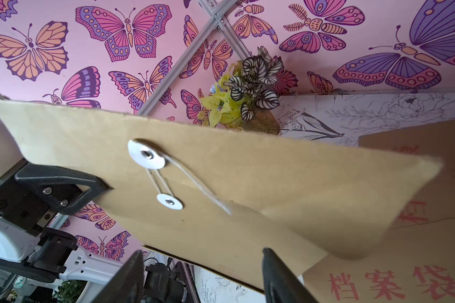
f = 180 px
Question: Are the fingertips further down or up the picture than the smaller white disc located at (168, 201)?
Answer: down

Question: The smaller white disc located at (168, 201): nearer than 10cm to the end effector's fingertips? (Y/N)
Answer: Y

